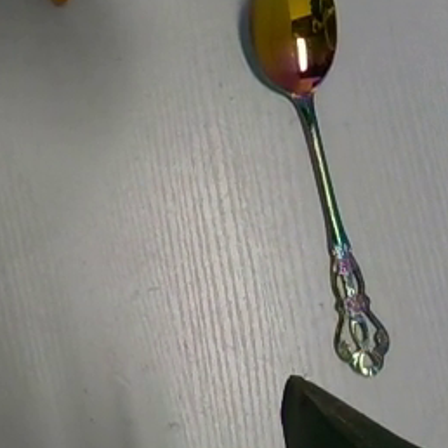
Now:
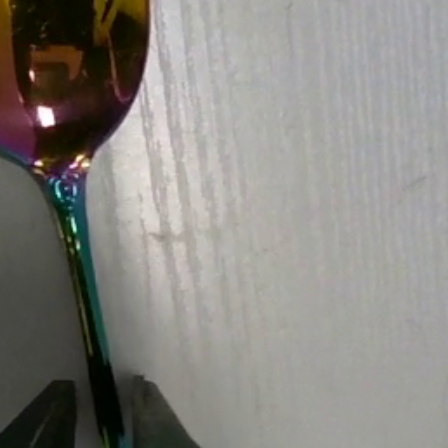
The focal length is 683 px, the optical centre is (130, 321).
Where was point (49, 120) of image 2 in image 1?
[303, 68]
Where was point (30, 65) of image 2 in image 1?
[296, 47]
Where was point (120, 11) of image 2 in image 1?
[328, 27]
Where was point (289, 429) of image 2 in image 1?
[415, 213]
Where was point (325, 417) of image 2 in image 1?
[433, 207]
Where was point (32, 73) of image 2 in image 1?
[297, 50]
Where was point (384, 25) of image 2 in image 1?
[434, 33]
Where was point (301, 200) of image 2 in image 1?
[407, 106]
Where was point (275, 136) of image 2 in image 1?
[392, 80]
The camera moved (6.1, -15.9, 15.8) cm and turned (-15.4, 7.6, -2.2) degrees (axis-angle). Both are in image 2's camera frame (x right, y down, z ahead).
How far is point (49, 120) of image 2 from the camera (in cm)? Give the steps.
In image 1: (303, 68)
Lens distortion: small
Without the rotation = (303, 68) rotated by (15.4, -7.6, 2.2) degrees = (242, -153)
Disparity in y = -153 − 120 = -273 px
Pixels from centre = -153 − 321 = -474 px
Depth = (focal length × move down − pixels from centre × move ahead) ÷ disparity = (683 × (-15.9) − (-474) × 15.8) ÷ (-273) = (-10859.7 − (-7489.2)) ÷ (-273) = -3370.5 ÷ (-273) = 12.3 cm
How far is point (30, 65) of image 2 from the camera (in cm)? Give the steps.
In image 1: (296, 47)
Lens distortion: small
Without the rotation = (296, 47) rotated by (15.4, -7.6, 2.2) degrees = (236, -181)
Disparity in y = -181 − 65 = -246 px
Pixels from centre = -181 − 321 = -502 px
Depth = (focal length × move down − pixels from centre × move ahead) ÷ disparity = (683 × (-15.9) − (-502) × 15.8) ÷ (-246) = (-10859.7 − (-7931.6)) ÷ (-246) = -2928.1 ÷ (-246) = 11.9 cm
